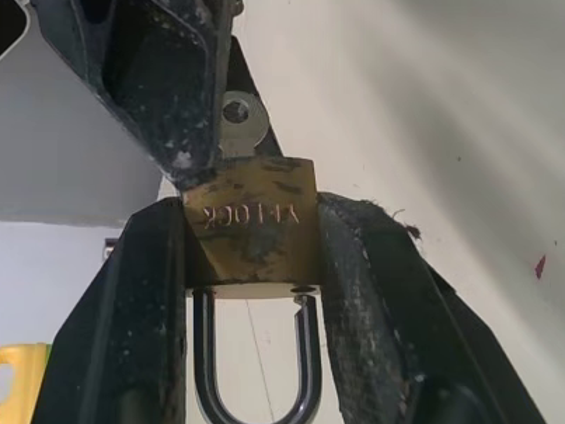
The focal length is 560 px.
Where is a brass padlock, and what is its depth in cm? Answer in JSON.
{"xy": [254, 216], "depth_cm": 9.1}
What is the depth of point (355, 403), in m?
0.07
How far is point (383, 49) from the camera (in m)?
0.24
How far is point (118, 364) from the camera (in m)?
0.06
